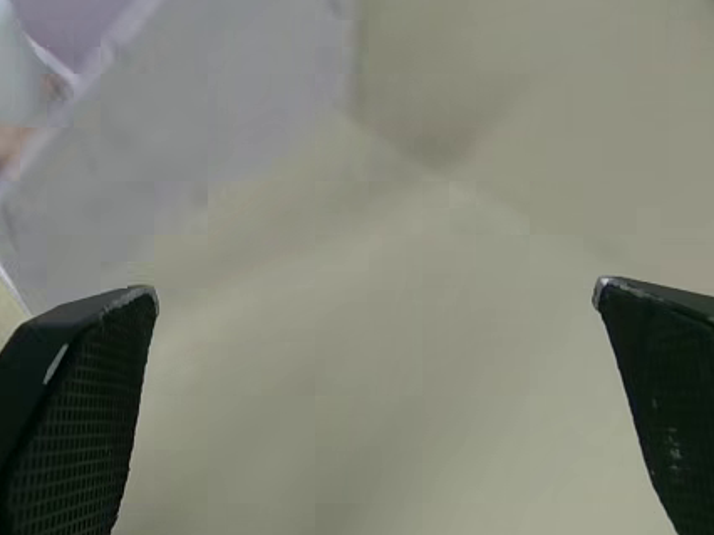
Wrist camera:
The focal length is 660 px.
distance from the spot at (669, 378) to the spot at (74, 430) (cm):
7.1
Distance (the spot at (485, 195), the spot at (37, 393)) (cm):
27.6
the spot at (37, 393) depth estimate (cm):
6.2
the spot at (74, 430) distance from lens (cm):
6.8
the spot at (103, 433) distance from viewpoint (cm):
7.6
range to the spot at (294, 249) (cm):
29.6
